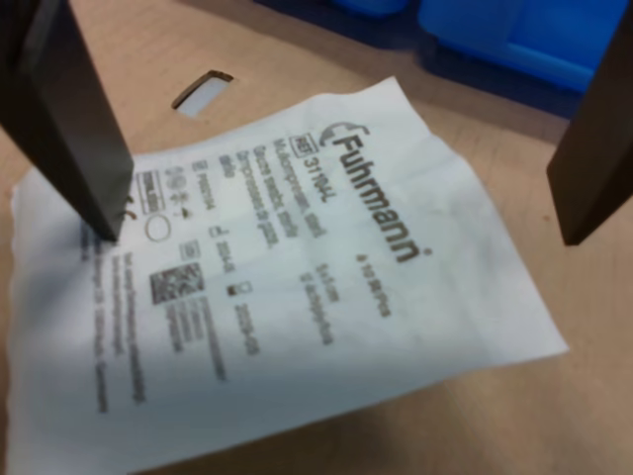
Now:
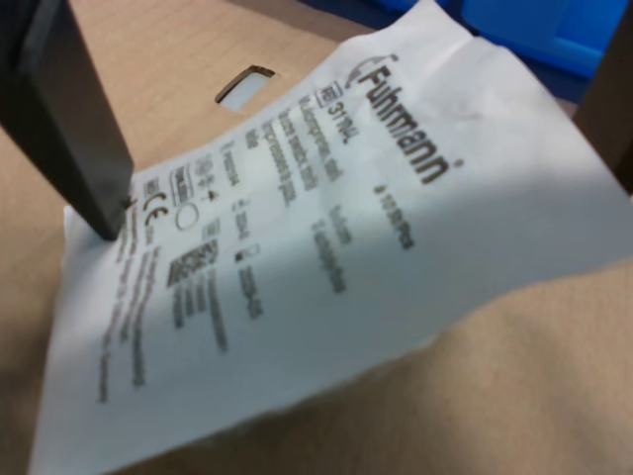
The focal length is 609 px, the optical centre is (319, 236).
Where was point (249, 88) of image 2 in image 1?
[208, 93]
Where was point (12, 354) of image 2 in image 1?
out of view
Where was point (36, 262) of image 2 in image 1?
out of view
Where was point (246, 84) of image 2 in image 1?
[205, 89]
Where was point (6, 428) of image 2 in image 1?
out of view
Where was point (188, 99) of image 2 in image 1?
[145, 105]
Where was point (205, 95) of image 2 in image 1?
[161, 101]
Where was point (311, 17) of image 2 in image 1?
[273, 21]
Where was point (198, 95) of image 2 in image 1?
[155, 101]
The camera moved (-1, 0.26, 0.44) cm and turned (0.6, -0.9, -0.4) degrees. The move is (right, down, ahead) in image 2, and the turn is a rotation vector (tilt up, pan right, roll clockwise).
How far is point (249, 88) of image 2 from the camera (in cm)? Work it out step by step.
Match in image 1: (208, 93)
Lens distortion: small
Corrected for the turn = (208, 93) rotated by (-0.6, 0.9, 0.4) degrees = (219, 99)
Disparity in x = 219 − 249 = -30 px
Pixels from centre = 219 − 319 = -100 px
Depth = (focal length × move right − pixels from centre × move ahead) ÷ disparity = (609 × (-1) − (-100) × 0.44) ÷ (-30) = (-609 − (-44)) ÷ (-30) = -565 ÷ (-30) = 18.8 cm
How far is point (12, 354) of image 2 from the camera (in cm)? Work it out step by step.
Match in image 1: out of view, so can't triangulate
Depth ≈ 10.7 cm
